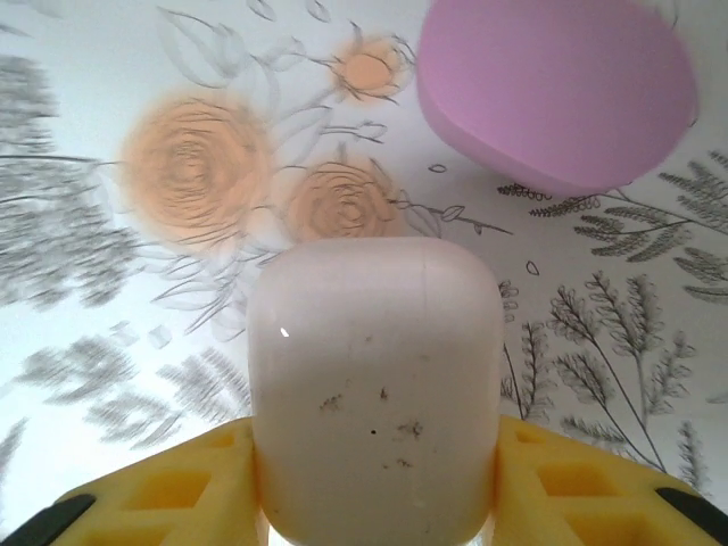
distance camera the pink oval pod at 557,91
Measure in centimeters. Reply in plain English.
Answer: Measured from the camera, the pink oval pod at 557,91 is 9.1 cm away.
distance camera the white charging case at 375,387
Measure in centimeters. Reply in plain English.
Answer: Measured from the camera, the white charging case at 375,387 is 7.1 cm away.
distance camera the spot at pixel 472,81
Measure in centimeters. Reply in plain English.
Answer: Measured from the camera, the spot at pixel 472,81 is 9.3 cm away.
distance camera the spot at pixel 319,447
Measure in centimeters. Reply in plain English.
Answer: Measured from the camera, the spot at pixel 319,447 is 7.3 cm away.
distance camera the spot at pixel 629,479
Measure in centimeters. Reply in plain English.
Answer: Measured from the camera, the spot at pixel 629,479 is 6.5 cm away.
